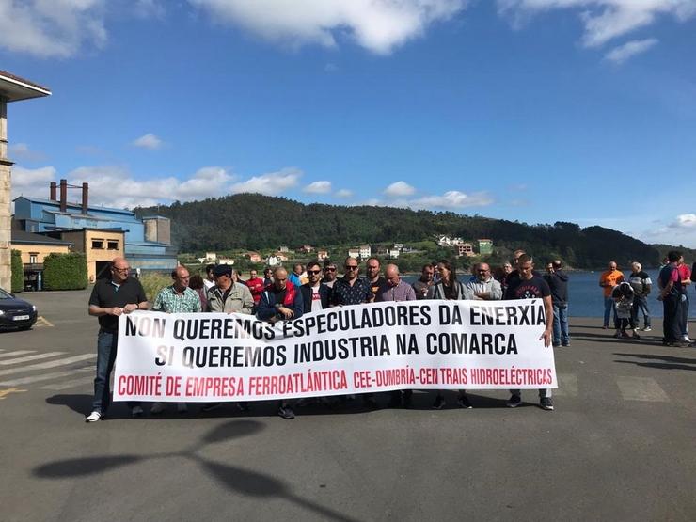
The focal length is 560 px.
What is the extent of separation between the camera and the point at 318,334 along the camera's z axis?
7.18m

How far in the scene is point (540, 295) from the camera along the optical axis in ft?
24.5

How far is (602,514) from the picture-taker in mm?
4109

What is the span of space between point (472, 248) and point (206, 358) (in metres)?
69.7

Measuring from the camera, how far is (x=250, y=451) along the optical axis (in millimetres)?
5574

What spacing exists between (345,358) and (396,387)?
0.73 meters

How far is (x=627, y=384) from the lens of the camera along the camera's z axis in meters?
8.52

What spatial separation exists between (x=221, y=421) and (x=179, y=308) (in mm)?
1685

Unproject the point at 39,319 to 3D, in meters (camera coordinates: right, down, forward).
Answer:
(-12.23, 2.31, 22.27)

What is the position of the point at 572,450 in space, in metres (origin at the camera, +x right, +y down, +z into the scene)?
(2.20, 1.85, 5.49)

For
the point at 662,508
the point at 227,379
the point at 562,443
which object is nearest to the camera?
the point at 662,508

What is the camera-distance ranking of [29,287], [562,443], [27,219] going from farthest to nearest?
[27,219] → [29,287] → [562,443]

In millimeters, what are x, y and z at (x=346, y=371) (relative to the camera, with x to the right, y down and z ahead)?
(-18, 1385, 7059)

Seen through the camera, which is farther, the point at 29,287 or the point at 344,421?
the point at 29,287

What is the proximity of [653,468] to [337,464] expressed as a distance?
2.81 m

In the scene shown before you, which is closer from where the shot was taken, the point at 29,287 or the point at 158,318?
the point at 158,318

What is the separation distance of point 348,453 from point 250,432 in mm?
1355

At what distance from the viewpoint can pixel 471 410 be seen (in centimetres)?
709

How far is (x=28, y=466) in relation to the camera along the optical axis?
530cm

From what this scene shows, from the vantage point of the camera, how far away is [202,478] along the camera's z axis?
4895 millimetres

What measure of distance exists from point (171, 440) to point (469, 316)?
3.93 meters

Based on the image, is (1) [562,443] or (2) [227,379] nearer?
(1) [562,443]

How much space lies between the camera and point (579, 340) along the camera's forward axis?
13.8m
